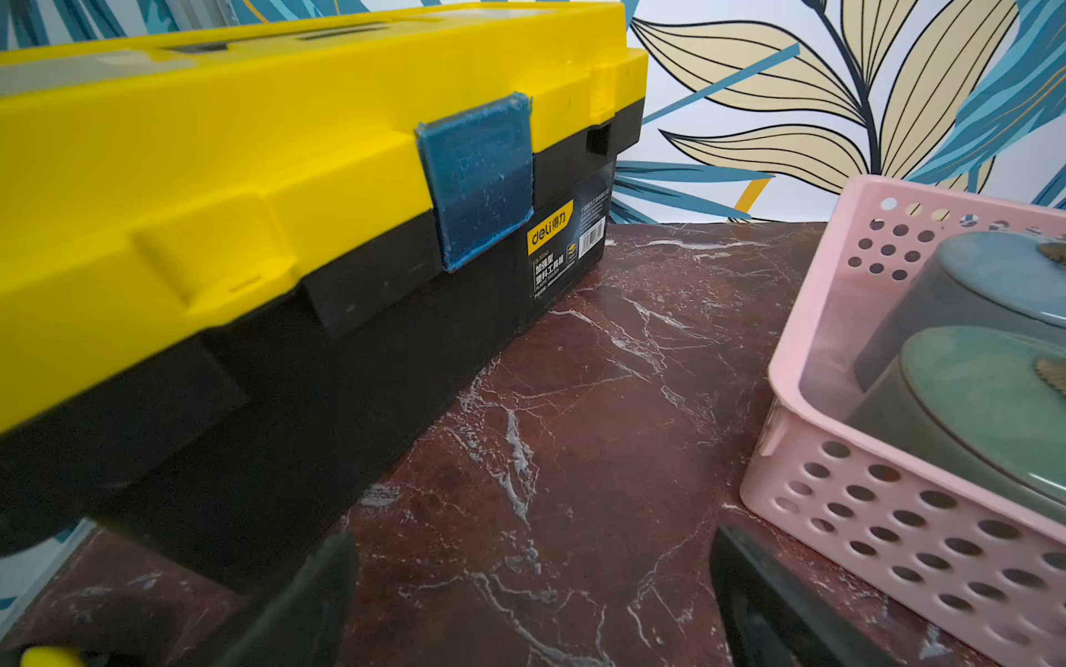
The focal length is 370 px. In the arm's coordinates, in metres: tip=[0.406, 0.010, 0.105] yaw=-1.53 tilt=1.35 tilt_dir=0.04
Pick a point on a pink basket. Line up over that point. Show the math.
Pink basket: at (964, 554)
Where the gripper would land: (533, 647)
Error right in the image ≈ 0.156 m
Error up in the image ≈ 0.014 m
Image right, in the arm's axes = (cos(yaw), sin(yaw)) = (cos(-1.53), sin(-1.53)) = (0.041, -0.999)
Image up, in the arm's axes = (-sin(yaw), cos(yaw)) = (0.999, 0.041)
Move = error right × image right + error up × image up = 0.156 × (0.041, -0.999) + 0.014 × (0.999, 0.041) = (0.020, -0.155) m
Target = tip + move = (0.406, 0.010) + (0.020, -0.155) = (0.426, -0.145) m
Distance to move = √(0.020² + (-0.155)²) = 0.156 m
Already lined up (within 0.02 m)? 0.156 ≥ 0.02, so no
